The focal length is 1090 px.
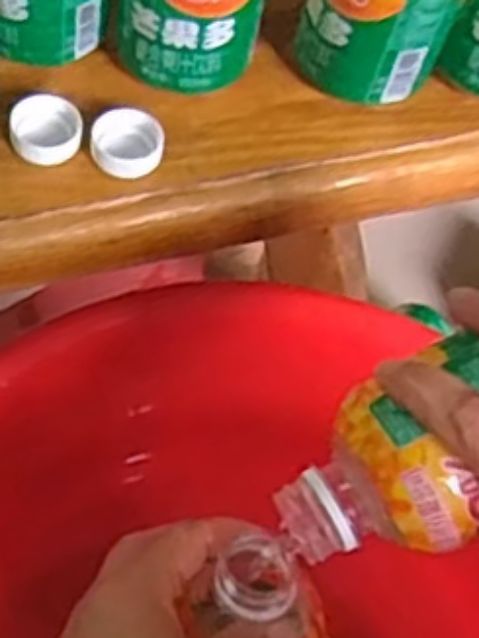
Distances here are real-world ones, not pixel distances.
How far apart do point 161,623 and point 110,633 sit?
0.061 ft

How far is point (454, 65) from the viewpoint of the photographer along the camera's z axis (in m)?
0.531

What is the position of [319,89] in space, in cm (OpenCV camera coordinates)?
(3.8, -11.1, 52.7)

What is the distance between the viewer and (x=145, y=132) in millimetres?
488

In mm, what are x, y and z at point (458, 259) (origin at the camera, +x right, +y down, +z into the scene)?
(215, -61, 1113)

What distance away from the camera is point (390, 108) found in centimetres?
52.9

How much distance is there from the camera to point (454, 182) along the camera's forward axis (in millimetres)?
538

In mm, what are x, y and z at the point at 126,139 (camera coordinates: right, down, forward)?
(-51, -81, 486)

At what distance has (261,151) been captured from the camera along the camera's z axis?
19.87 inches

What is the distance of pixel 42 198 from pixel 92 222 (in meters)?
0.025

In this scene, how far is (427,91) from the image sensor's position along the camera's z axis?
54.4 centimetres

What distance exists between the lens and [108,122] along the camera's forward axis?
486mm

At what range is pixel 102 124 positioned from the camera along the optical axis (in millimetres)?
485

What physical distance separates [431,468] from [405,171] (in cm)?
18.8

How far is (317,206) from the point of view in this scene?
51.6cm
